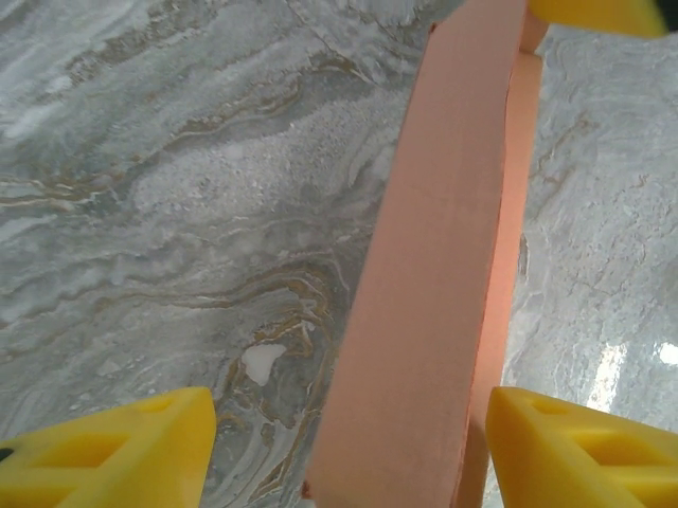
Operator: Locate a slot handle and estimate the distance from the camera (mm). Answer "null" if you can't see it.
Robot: null
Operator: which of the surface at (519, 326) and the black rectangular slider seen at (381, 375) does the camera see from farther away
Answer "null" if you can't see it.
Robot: null
